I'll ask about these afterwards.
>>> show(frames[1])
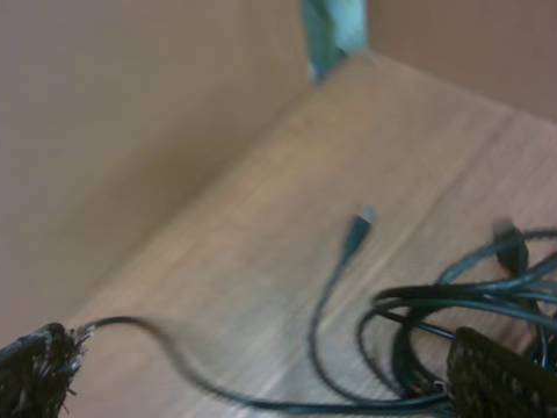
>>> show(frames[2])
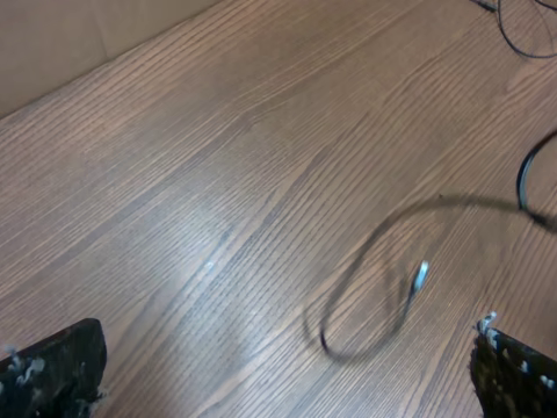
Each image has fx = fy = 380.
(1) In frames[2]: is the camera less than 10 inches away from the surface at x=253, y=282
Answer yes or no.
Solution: no
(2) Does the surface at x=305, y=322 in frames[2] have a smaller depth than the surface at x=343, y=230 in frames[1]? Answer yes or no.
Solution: no
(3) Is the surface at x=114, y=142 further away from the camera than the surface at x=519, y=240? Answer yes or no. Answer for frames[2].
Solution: no
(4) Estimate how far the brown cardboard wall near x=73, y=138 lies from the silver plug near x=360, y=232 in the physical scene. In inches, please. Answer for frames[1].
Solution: 8.5 inches
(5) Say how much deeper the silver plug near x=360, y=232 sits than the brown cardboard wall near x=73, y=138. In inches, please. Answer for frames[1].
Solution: 2.0 inches
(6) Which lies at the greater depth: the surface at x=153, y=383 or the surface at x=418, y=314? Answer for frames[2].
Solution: the surface at x=418, y=314
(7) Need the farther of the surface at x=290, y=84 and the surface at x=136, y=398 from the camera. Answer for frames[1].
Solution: the surface at x=290, y=84
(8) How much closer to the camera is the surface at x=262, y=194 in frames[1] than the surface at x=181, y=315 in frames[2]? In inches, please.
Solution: 2.8 inches
